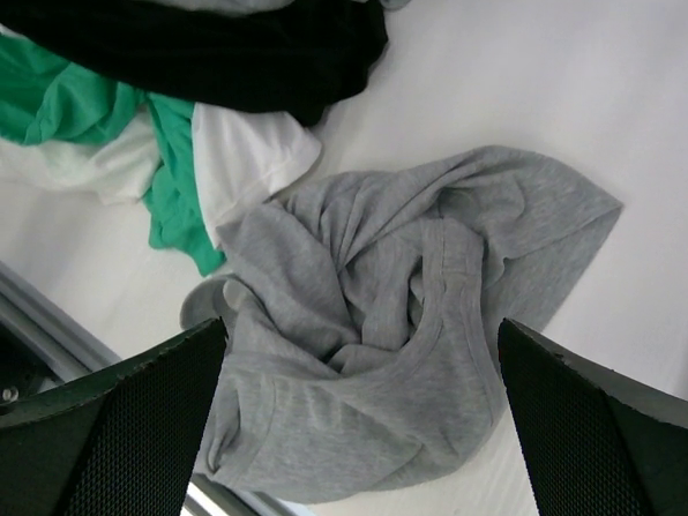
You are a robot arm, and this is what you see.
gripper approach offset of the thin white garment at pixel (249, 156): 20.2 cm.
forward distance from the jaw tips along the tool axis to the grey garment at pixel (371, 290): 11.7 cm.
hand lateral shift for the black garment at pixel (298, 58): Left: 4.9 cm.
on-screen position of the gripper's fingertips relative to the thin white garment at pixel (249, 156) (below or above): Below.
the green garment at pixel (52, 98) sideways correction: Left: 23.7 cm.
